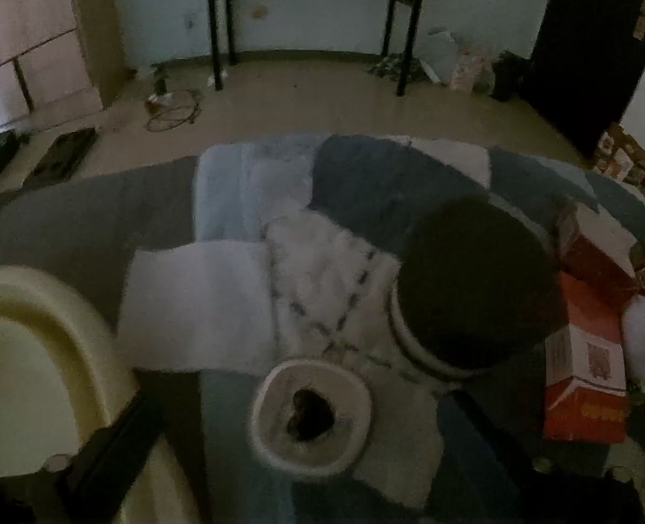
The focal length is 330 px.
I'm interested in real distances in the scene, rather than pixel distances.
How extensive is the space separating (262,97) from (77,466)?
4.884ft

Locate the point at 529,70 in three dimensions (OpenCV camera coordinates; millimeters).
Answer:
(1358, -1283, 1586)

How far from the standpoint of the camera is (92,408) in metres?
0.107

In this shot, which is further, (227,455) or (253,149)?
(253,149)

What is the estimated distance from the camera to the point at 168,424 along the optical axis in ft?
0.396

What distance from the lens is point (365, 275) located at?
0.171m

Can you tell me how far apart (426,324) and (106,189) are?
217 millimetres

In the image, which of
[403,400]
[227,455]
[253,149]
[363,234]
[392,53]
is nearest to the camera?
[227,455]

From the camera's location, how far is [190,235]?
0.575ft

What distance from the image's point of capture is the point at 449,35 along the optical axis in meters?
1.432

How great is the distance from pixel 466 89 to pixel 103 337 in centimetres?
206.3

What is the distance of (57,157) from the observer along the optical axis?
0.932 meters

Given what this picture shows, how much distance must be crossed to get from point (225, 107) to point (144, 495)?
4.604ft

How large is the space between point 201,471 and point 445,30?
217.4 cm

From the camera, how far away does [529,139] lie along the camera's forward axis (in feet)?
4.670

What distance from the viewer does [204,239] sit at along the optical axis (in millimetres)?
170

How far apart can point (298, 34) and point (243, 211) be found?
1854 millimetres

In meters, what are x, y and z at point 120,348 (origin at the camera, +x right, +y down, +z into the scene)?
(-0.099, 0.041, 0.137)

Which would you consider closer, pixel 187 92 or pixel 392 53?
pixel 187 92

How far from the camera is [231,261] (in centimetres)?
16.4

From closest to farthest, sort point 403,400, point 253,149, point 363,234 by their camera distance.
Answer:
point 403,400 → point 363,234 → point 253,149

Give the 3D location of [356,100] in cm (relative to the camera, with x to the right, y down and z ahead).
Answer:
(16.0, -72.8, 136.4)

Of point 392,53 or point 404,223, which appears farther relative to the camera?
point 392,53
